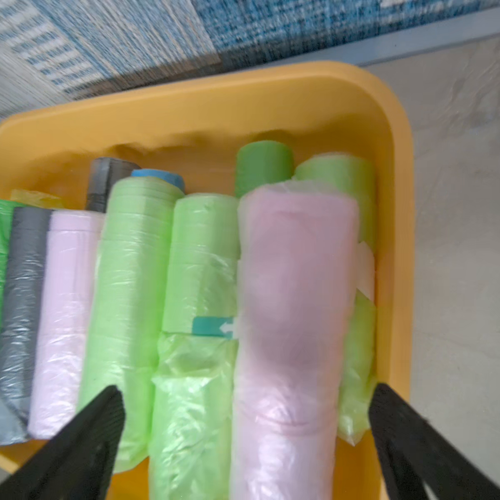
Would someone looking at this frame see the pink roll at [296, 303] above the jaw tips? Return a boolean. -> True
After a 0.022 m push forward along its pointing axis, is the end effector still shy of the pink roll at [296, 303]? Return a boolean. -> True
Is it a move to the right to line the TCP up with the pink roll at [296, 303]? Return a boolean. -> True
